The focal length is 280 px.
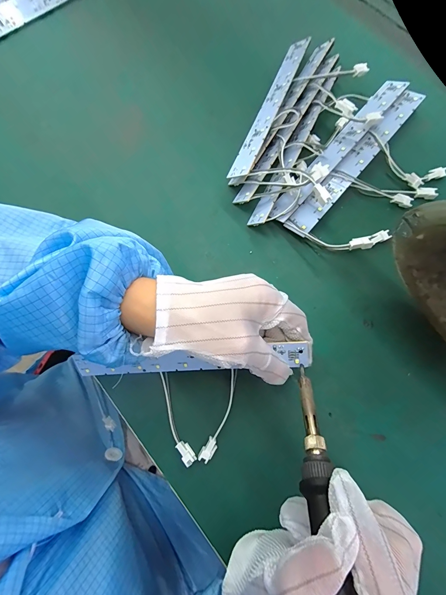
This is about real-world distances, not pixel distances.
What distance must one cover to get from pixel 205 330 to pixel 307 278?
0.133 m

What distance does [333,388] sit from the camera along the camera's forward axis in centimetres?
24.4

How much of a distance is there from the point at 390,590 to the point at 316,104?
36.5 centimetres

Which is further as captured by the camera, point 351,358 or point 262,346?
point 351,358

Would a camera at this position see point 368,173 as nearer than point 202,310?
No

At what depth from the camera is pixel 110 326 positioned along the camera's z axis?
0.183 m

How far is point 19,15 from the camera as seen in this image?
1.142ft

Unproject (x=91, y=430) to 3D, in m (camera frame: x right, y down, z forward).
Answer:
(-0.165, 0.166, 0.355)

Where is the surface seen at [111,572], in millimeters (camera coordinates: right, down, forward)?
(-87, 214, 221)

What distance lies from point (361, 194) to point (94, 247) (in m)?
0.255

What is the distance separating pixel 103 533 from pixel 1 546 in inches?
3.71

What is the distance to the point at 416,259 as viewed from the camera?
0.217 meters

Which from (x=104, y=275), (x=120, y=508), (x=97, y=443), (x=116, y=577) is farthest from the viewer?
(x=97, y=443)

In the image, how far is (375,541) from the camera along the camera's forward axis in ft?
0.417

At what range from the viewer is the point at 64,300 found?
180 millimetres

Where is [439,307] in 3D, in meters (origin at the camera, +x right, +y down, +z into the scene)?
(0.179, 0.008, 0.235)

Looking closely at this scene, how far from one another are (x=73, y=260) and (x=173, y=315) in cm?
6.9

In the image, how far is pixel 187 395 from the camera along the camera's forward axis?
0.805 feet

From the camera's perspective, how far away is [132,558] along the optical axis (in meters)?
0.249

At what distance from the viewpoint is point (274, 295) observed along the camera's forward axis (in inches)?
7.90

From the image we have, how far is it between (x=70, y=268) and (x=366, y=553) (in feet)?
0.689

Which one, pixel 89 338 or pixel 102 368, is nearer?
pixel 89 338

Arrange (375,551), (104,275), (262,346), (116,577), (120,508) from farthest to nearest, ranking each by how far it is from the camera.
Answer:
1. (120,508)
2. (116,577)
3. (262,346)
4. (104,275)
5. (375,551)
